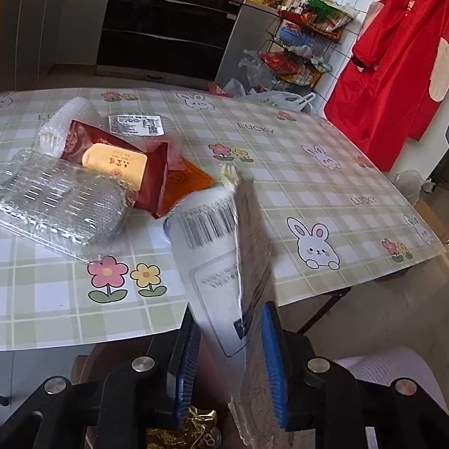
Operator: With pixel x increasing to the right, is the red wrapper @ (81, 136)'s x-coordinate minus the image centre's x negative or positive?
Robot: negative
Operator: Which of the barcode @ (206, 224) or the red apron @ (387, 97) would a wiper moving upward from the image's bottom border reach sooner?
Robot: the barcode
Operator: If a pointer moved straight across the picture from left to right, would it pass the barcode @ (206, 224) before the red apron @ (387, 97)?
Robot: yes
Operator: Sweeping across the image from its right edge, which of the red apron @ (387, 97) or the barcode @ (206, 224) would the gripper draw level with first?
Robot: the red apron
